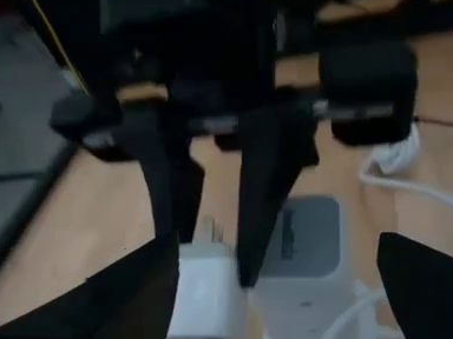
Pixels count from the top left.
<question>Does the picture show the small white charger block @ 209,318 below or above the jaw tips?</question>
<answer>In the picture, the small white charger block @ 209,318 is below the jaw tips.</answer>
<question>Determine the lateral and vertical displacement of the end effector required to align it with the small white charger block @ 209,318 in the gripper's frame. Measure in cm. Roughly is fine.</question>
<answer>It's 2 centimeters left and 5 centimeters down in the gripper's frame.</answer>
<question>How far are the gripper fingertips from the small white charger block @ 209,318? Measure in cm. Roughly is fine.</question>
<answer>That's about 6 centimeters.</answer>
